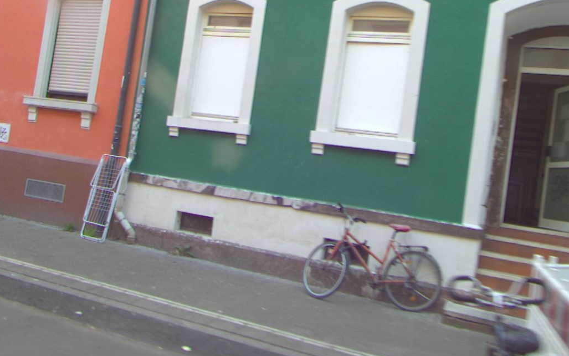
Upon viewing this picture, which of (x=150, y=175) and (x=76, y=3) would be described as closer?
(x=150, y=175)

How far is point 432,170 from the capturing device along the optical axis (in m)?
6.88

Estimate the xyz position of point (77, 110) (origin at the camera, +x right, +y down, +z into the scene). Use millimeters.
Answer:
(-3384, -1060, 8960)

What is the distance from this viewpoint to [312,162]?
7.49 m

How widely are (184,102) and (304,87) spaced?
200 centimetres

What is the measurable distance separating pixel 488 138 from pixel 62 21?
24.0 feet

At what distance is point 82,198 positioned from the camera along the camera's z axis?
885 cm

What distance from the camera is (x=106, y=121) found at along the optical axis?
350 inches

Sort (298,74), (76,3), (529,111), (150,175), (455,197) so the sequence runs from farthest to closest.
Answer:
(529,111)
(76,3)
(150,175)
(298,74)
(455,197)

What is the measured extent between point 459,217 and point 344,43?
2.73 metres

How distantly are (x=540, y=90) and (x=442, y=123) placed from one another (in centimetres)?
680

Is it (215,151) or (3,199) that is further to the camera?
(3,199)

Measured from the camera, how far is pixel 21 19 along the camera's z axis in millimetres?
9744

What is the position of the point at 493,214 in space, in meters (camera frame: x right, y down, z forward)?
(2.85, 0.48, 7.45)

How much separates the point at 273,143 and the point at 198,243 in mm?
1798

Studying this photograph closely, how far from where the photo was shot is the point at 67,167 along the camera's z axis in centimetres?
898

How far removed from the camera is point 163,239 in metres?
8.23

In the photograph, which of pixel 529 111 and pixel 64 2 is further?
pixel 529 111

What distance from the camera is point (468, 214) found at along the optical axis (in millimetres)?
6707

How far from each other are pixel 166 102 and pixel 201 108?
21.5 inches

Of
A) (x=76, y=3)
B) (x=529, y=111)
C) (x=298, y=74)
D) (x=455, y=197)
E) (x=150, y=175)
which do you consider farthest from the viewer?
(x=529, y=111)

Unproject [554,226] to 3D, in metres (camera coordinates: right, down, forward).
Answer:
(3.90, 0.67, 7.86)

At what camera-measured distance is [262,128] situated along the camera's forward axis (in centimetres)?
781
